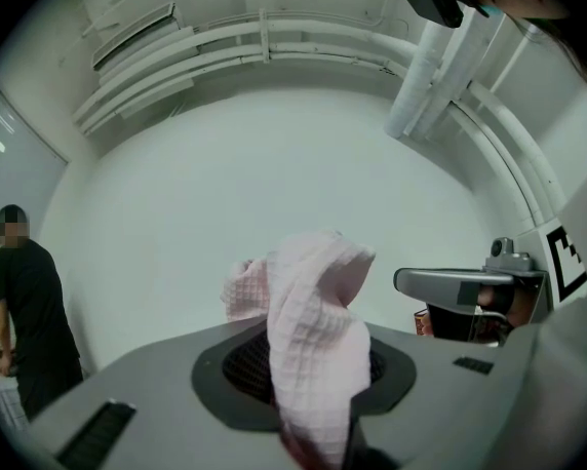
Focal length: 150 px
Prompt: Q: distance between pixel (187,228) and pixel (292,221), in centimeters? A rough figure will do. Format: JSON
Response: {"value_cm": 43}

Prompt: Between pixel (325,119) and pixel (301,229), which is nearer the lens? Format: JSON
Response: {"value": "pixel (301,229)"}

Prompt: Quick one: depth of pixel (187,228), in centimeters? A rough figure will do. Format: JSON
Response: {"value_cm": 57}

Prompt: Along the viewing direction, how far away is pixel (262,194), in centimeters? A rough figure will do. Format: JSON
Response: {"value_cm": 62}

Prompt: Is pixel (292,221) nearer than 40 centimeters to the camera or not? Format: JSON
Response: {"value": false}

Prompt: Next, the distance between pixel (325,119) and pixel (262,194). Give it in centimeters. A rough figure will do. Format: JSON
Response: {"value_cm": 66}

Prompt: Work out how far pixel (320,107) is from the camera's viewpoint. Give it in centimeters. A rough figure will do. Format: JSON
Response: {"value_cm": 87}

